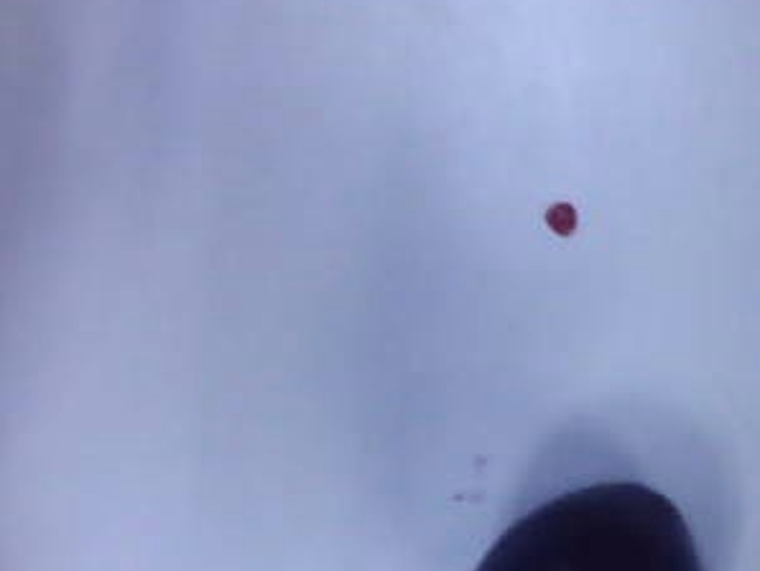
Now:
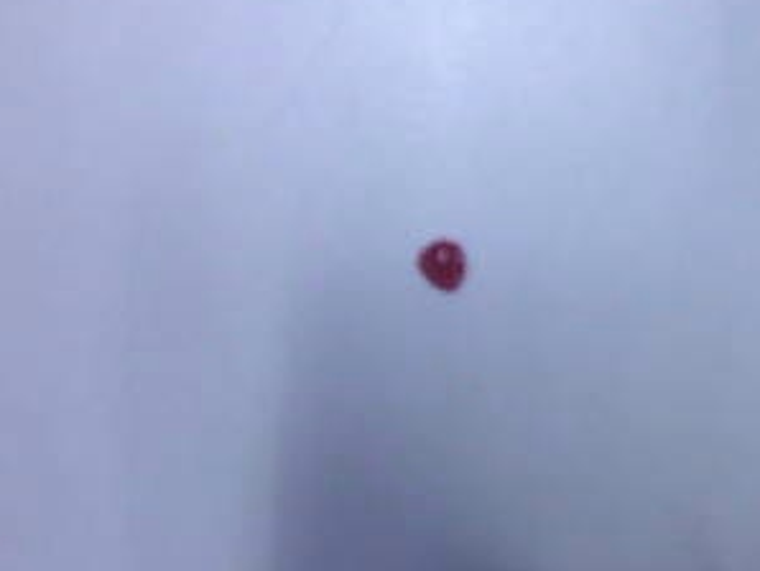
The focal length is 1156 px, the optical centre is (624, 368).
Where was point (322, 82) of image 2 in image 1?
[485, 104]
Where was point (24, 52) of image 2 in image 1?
[301, 89]
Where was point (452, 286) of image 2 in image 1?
[567, 233]
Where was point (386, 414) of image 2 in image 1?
[523, 317]
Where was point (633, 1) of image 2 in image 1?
[683, 47]
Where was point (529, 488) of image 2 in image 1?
[617, 366]
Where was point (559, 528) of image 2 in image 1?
[637, 394]
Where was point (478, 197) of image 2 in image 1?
[583, 174]
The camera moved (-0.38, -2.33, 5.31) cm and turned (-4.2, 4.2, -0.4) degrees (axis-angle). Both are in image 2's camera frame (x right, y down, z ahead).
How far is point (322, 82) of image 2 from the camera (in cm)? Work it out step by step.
Same point in image 1: (485, 104)
Lens distortion: small
With the camera's turn undone = (485, 104) rotated by (4.2, -4.2, 0.4) degrees = (397, 8)
Parallax in x = 397 - 322 = 75 px
Pixels from centre = 397 - 624 = -227 px
Depth = (focal length × move right - pixels from centre × move ahead) / parallax = (1156 × (-0.38) - (-227) × 5.31) / 75 = (-439.28 - (-1205.37)) / 75 = 766.09 / 75 = 10.2 cm
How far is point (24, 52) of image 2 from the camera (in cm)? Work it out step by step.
Same point in image 1: (301, 89)
Lens distortion: small
With the camera's turn undone = (301, 89) rotated by (4.2, -4.2, 0.4) degrees = (202, -13)
Parallax in x = 202 - 24 = 178 px
Pixels from centre = 202 - 624 = -422 px
Depth = (focal length × move right - pixels from centre × move ahead) / parallax = (1156 × (-0.38) - (-422) × 5.31) / 178 = (-439.28 - (-2240.82)) / 178 = 1801.54 / 178 = 10.1 cm
